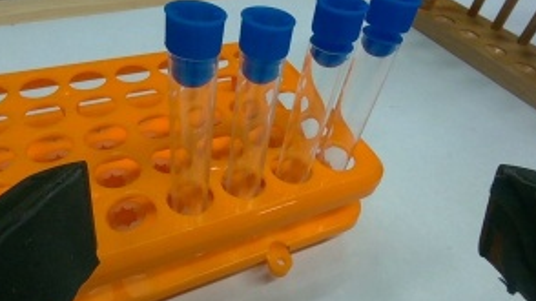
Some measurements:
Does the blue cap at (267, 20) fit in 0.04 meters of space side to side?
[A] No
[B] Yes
B
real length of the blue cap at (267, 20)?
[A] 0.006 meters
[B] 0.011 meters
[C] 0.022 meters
C
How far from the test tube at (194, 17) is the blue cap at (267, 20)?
0.023 meters
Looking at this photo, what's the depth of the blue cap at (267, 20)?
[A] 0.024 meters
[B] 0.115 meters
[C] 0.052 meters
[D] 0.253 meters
B
